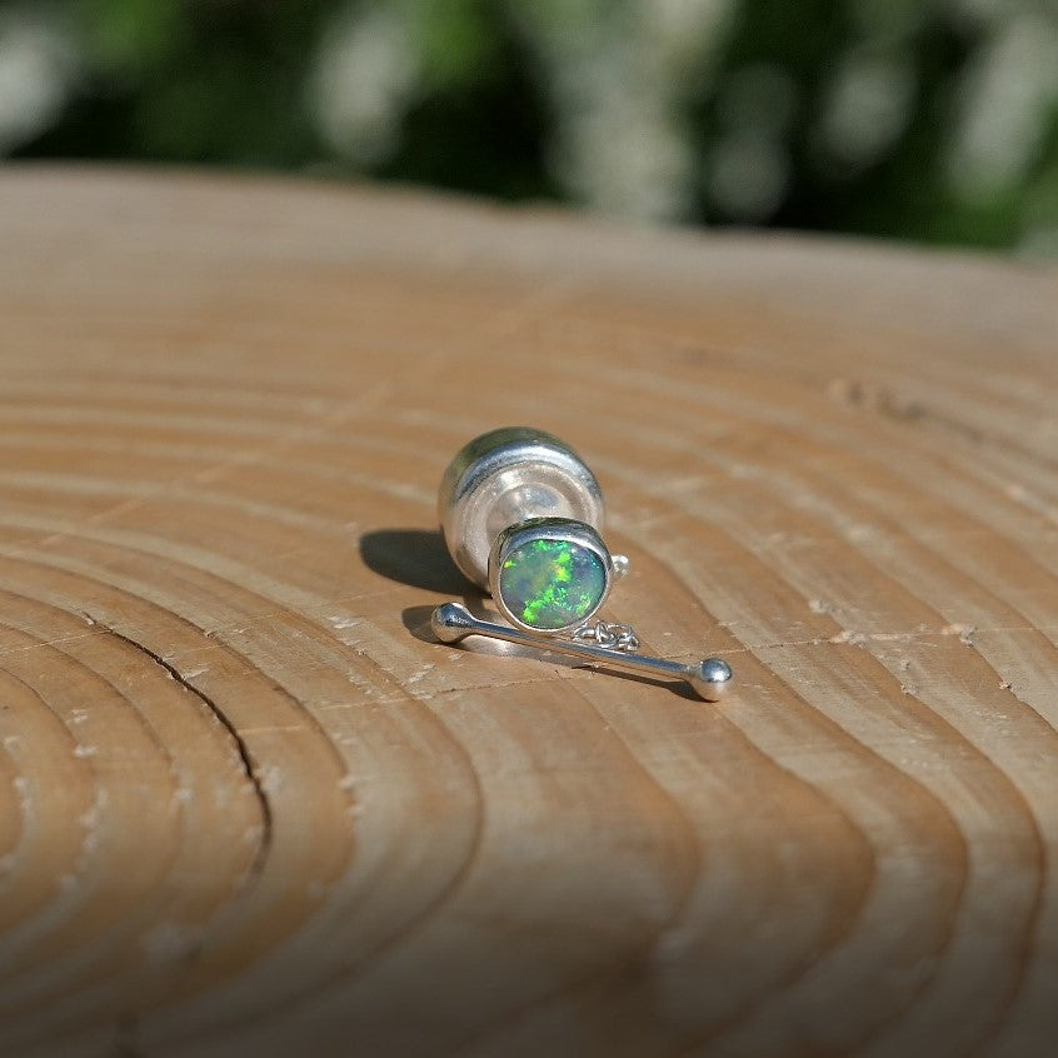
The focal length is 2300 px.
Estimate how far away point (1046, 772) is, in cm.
11.4
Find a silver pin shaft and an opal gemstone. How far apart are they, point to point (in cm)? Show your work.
Silver pin shaft: at (695, 675), depth ≈ 12.0 cm
Opal gemstone: at (552, 583), depth ≈ 12.8 cm
Difference in the image plane ≈ 0.9 cm
Depth difference = 12.8 - 12.0 = 0.8 cm
Straight-line distance = √(difference in the image plane² + depth difference²) = √(0.9² + 0.8²) = 1.2 cm
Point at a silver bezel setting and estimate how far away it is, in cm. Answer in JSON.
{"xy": [548, 533], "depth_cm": 12.8}
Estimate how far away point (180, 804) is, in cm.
10.9
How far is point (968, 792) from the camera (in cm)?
11.2
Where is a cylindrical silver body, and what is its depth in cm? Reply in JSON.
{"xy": [510, 492], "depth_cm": 13.3}
